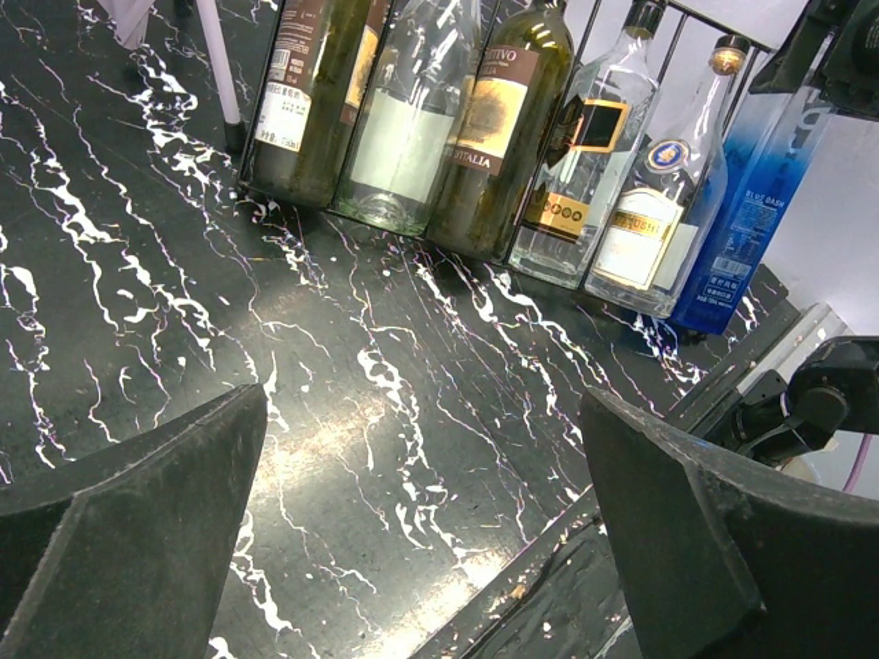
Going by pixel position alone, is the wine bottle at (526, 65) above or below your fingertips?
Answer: above
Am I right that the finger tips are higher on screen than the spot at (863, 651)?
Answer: yes
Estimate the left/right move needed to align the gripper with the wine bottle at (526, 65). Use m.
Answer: 0.079 m to the right
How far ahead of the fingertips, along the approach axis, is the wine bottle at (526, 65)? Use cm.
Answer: 36.2 cm
